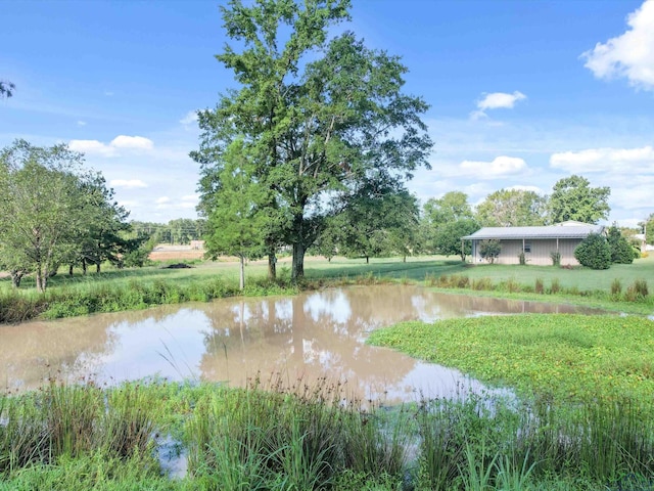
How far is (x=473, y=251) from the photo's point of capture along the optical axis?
35.4 meters

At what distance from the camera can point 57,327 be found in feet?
37.0

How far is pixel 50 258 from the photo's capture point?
16.5m

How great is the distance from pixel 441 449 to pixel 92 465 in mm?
2797

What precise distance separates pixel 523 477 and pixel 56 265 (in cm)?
2076

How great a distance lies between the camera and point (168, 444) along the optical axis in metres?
4.43

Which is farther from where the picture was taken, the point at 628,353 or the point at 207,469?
the point at 628,353

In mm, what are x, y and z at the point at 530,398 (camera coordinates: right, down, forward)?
(2656, 1990, 5395)

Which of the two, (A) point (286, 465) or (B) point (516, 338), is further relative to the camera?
(B) point (516, 338)

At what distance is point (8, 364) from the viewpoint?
802 centimetres

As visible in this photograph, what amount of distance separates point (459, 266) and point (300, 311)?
22343 mm

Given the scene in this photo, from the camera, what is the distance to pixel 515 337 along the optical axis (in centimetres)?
873

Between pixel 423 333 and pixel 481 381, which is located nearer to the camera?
pixel 481 381

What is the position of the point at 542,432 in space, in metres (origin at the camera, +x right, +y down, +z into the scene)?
(1.81, 1.57, 3.48)

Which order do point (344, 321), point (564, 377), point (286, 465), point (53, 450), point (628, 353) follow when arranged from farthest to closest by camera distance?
1. point (344, 321)
2. point (628, 353)
3. point (564, 377)
4. point (53, 450)
5. point (286, 465)

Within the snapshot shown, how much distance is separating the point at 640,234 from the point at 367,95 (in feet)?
238

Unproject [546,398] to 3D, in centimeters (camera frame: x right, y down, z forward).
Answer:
(231, 161, 436)

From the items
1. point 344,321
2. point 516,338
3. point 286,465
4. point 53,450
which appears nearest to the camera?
point 286,465

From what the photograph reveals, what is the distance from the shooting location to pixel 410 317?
513 inches

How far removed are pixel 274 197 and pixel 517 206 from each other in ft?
175

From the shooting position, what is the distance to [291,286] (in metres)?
19.5

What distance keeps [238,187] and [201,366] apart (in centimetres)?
1188

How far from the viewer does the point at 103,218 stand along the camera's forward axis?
81.2 feet
